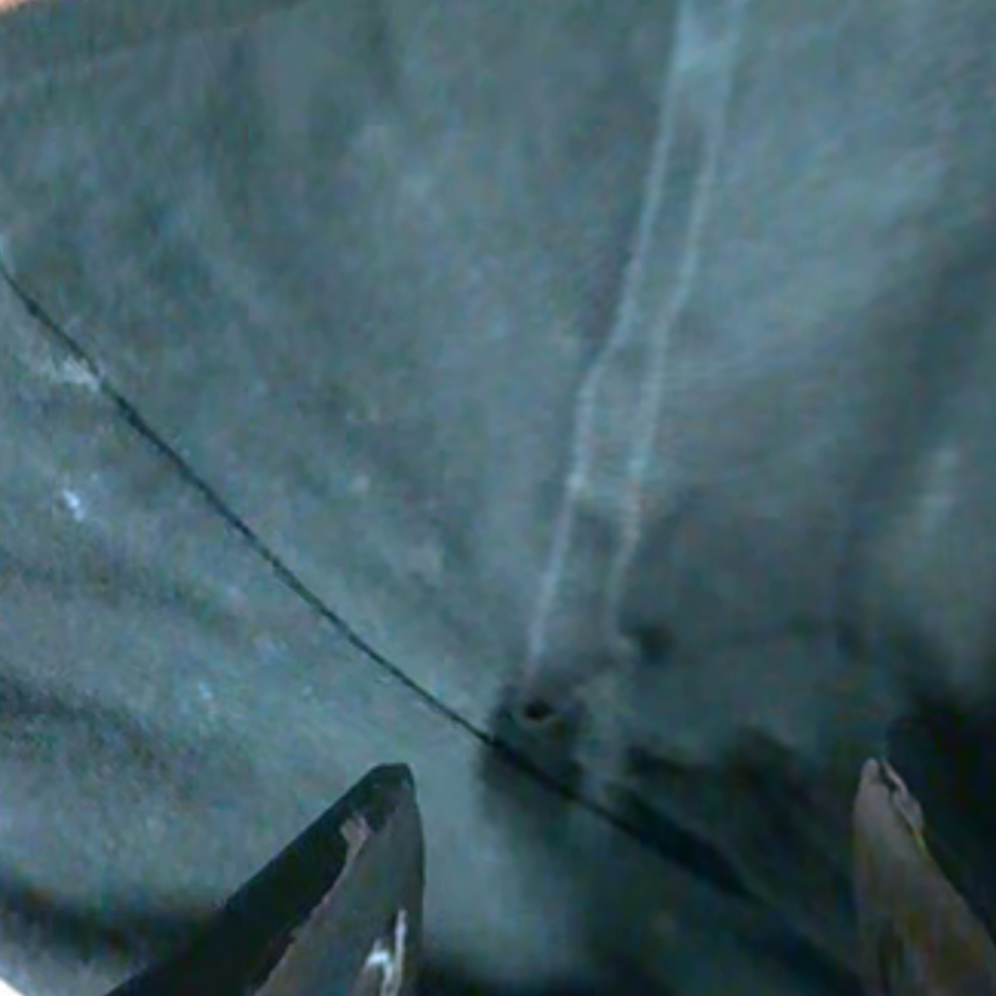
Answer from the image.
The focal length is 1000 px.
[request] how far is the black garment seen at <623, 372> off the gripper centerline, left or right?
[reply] 1 mm left or so.
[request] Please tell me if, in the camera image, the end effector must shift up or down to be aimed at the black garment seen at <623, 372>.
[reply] Move up in the image.
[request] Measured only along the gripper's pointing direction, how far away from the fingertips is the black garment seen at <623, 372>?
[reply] Around 40 mm to go.
